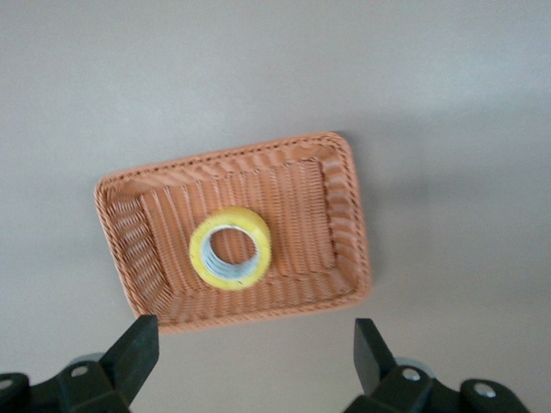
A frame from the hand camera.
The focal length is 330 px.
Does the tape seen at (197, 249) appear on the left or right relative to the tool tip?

Left

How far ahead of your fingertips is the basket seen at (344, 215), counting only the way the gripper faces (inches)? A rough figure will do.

Around 12 inches

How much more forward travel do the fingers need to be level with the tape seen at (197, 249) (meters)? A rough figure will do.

Around 0.30 meters

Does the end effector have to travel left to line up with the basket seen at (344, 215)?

No

